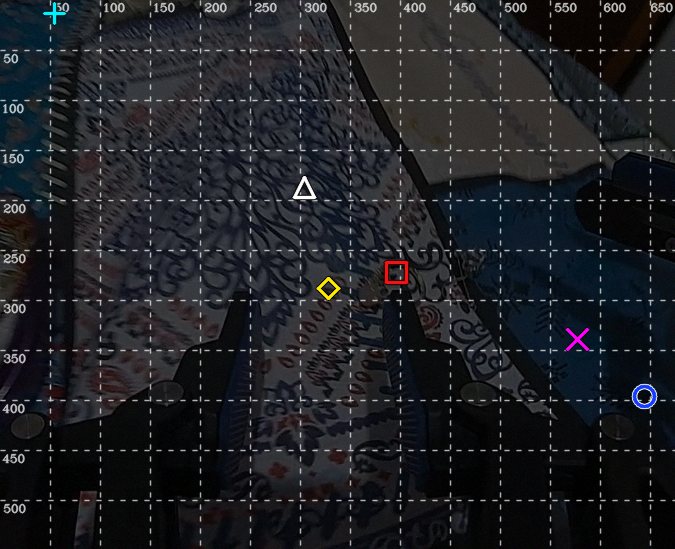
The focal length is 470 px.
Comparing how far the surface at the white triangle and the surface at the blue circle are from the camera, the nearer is the surface at the blue circle.
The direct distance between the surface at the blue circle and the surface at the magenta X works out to 3.5 cm.
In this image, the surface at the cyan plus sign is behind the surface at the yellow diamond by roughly 12.5 cm.
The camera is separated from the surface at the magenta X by 15.7 cm.
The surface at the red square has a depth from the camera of 17.6 cm.
